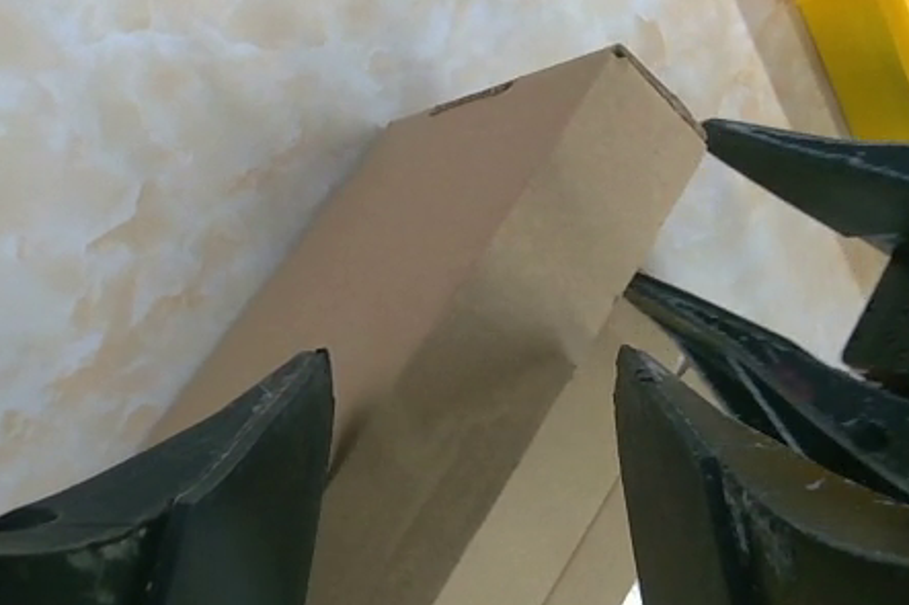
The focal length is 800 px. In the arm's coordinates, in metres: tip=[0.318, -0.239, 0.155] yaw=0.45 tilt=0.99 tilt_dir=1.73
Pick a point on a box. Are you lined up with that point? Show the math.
Box: at (458, 277)
Spot straight below the gripper: (464, 369)
Offset right in the image ≈ 0.000 m
Offset up in the image ≈ 0.018 m
Image right, in the arm's axes = (cos(yaw), sin(yaw)) = (cos(0.45), sin(0.45)) = (0.900, 0.435)
Image up, in the arm's axes = (-sin(yaw), cos(yaw)) = (-0.435, 0.900)
Move = offset right · image right + offset up · image up = 0.000 · (0.900, 0.435) + 0.018 · (-0.435, 0.900) = (-0.008, 0.016) m
Target = tip + move = (0.318, -0.239) + (-0.008, 0.016) = (0.310, -0.223) m
Distance to move = √((-0.008)² + 0.016²) = 0.018 m
Lined up (within 0.02 m)? 0.018 < 0.02, so yes
